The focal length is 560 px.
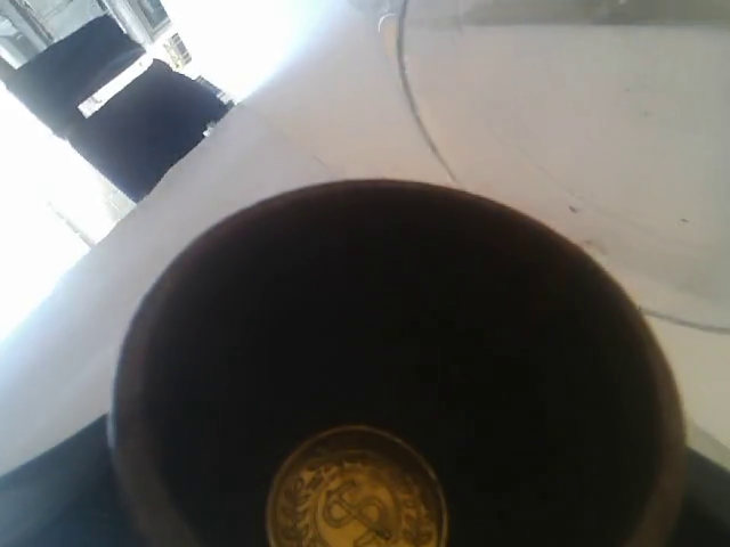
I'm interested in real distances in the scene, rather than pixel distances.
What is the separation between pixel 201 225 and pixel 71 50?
786 mm

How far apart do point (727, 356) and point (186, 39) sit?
586 mm

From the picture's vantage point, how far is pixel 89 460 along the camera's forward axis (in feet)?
0.230

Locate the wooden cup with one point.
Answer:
(388, 343)

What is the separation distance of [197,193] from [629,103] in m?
0.501

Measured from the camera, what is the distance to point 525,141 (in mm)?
326

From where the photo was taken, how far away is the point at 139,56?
1.159 meters

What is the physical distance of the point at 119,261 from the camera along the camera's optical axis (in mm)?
649

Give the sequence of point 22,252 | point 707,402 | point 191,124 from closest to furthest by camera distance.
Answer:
point 707,402
point 191,124
point 22,252

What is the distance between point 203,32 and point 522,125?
377 mm

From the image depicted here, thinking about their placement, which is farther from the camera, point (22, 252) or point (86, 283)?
point (22, 252)

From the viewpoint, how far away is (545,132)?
1.002 ft

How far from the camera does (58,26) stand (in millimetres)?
1739

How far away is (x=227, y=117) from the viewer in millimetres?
652

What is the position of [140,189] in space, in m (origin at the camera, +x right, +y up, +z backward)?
(-0.415, 0.110, -1.055)

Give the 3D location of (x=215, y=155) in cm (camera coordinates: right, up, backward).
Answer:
(-17.0, 10.7, -64.6)

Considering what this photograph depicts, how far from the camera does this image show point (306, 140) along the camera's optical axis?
0.591 m

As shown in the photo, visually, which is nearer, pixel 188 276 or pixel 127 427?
pixel 127 427
